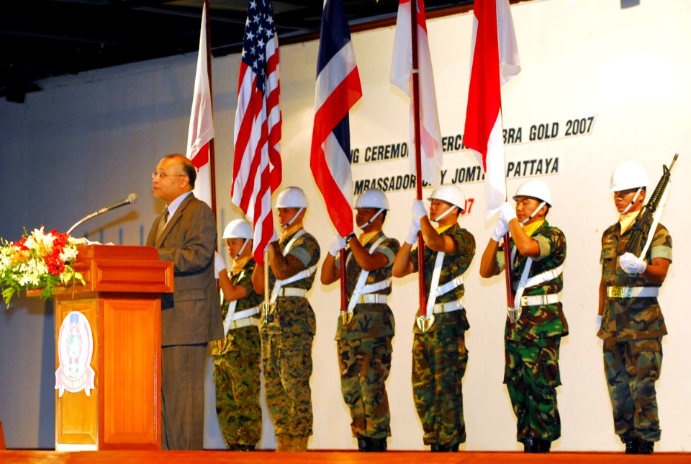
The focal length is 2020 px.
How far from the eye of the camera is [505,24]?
11574mm

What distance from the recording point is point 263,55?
44.2ft

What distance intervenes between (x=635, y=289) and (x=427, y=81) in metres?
1.81

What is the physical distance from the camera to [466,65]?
14.9m

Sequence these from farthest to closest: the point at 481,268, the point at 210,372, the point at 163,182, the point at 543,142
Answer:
the point at 210,372
the point at 543,142
the point at 481,268
the point at 163,182

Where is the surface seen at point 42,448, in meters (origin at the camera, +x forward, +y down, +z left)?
(18.31, 1.96, 2.75)

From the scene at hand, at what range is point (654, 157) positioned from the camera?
43.1 ft

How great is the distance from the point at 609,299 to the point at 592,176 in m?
2.33

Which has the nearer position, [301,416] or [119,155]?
[301,416]

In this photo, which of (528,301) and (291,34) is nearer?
(528,301)

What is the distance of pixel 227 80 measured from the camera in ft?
56.5

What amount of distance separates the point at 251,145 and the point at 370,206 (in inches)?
38.2

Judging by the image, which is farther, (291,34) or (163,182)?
(291,34)

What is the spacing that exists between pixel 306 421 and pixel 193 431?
3747 mm

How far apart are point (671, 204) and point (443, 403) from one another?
230 cm

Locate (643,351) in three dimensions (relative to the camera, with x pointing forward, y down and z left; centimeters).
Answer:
(1117, 66, -165)

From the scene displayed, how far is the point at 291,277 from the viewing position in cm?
1340

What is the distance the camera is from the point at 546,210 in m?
11.9

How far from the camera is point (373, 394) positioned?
1233 cm

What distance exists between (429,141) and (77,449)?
4087 millimetres

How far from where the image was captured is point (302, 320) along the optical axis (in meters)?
13.4

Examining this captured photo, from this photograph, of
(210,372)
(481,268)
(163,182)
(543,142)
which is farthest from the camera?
(210,372)

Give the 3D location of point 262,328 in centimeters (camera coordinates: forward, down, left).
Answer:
(1366, 65, 56)
